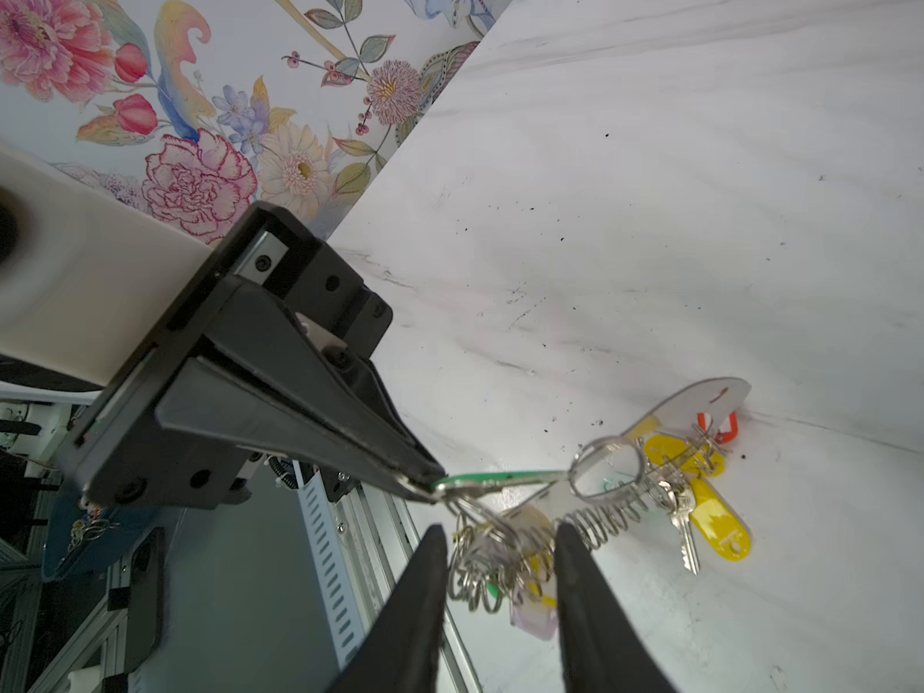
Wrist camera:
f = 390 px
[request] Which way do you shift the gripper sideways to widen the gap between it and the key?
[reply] left
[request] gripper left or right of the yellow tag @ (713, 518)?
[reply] left
